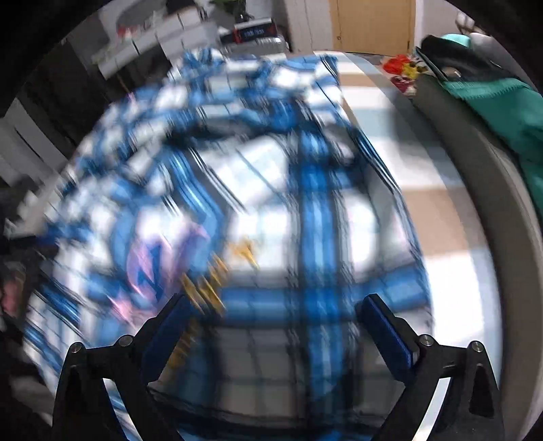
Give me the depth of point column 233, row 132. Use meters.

0.198

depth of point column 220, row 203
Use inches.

6.6

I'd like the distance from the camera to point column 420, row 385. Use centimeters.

4.1

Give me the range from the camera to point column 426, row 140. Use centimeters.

19.6

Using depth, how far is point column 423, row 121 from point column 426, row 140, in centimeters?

4.6

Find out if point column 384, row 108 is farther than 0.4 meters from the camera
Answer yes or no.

No

